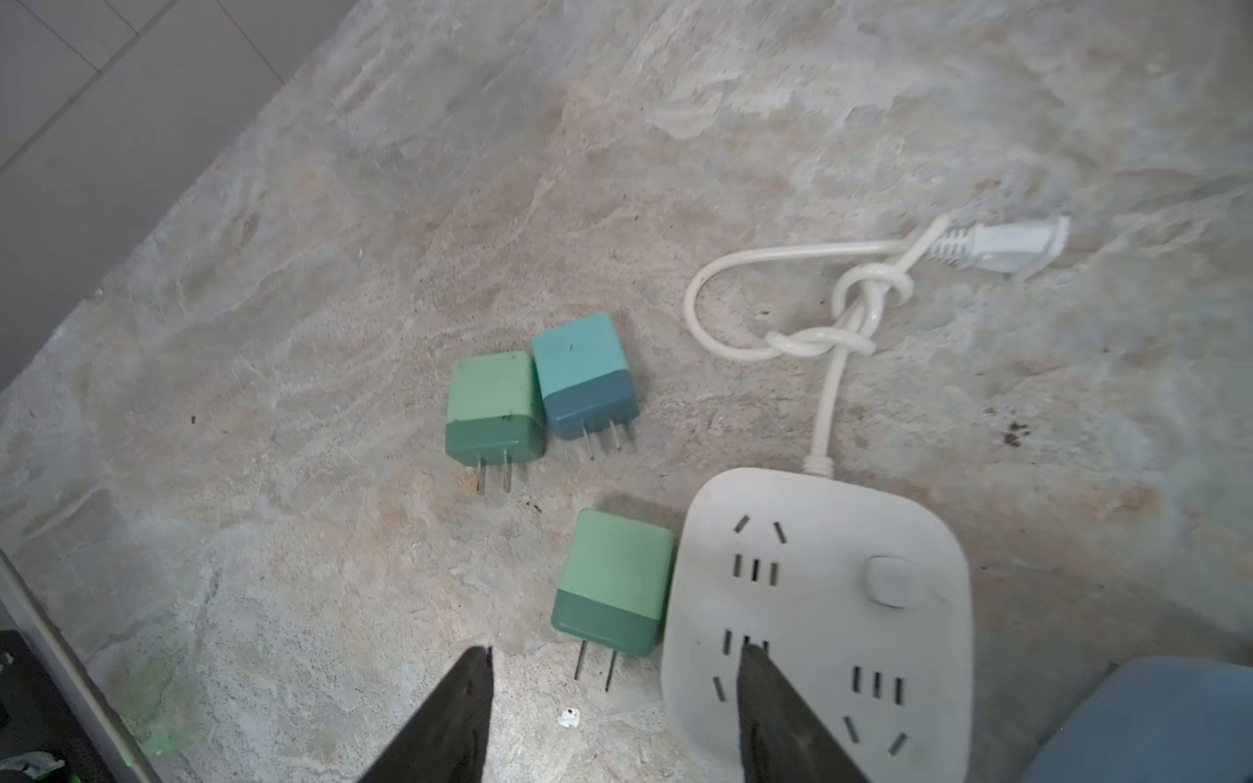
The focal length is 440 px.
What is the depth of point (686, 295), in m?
0.226
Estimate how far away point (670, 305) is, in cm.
23.2
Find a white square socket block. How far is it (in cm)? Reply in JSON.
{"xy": [819, 569], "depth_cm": 15.7}
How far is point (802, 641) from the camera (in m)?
0.152
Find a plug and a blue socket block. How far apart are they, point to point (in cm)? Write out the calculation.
Plug: pixel (493, 430), depth ~ 19.8 cm
Blue socket block: pixel (581, 360), depth ~ 20.1 cm
Difference in the image plane ~ 4.9 cm
Depth difference = 20.1 - 19.8 = 0.3 cm
Total distance = sqrt(difference in the image plane**2 + depth difference**2) = sqrt(4.9**2 + 0.3**2) = 4.9 cm
